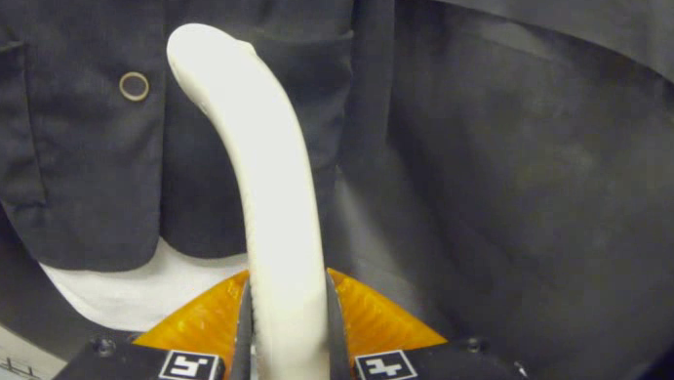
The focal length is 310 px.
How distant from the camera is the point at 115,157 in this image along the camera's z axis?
0.606ft

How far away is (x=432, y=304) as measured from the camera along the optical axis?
0.64m

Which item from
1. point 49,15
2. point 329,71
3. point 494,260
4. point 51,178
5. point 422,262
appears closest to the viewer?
point 49,15

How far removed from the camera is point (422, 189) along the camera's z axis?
0.58m

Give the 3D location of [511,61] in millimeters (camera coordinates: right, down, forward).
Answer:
(257, -194, 358)

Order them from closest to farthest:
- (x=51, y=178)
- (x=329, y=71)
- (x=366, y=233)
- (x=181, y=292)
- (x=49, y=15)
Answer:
1. (x=49, y=15)
2. (x=51, y=178)
3. (x=329, y=71)
4. (x=181, y=292)
5. (x=366, y=233)

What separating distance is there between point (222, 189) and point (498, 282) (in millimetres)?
489

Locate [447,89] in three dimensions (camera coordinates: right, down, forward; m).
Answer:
(0.184, -0.179, 0.464)

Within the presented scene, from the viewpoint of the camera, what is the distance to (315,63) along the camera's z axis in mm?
232

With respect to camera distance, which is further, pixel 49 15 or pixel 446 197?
pixel 446 197

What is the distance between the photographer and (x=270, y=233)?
0.12 metres

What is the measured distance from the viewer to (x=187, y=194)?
0.773ft

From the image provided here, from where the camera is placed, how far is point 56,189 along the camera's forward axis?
6.72 inches

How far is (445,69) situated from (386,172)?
0.884 ft

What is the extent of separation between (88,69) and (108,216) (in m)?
0.13

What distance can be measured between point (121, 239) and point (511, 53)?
1.715 ft

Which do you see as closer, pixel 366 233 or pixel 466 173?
pixel 466 173

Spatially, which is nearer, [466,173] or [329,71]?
[329,71]

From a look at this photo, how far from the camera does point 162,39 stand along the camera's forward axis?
0.16 metres

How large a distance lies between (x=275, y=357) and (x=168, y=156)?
0.595ft

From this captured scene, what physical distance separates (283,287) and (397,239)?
592 millimetres

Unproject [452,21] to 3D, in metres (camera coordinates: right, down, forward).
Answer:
(0.191, -0.287, 0.398)

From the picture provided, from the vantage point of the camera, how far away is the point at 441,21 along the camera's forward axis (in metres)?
0.41
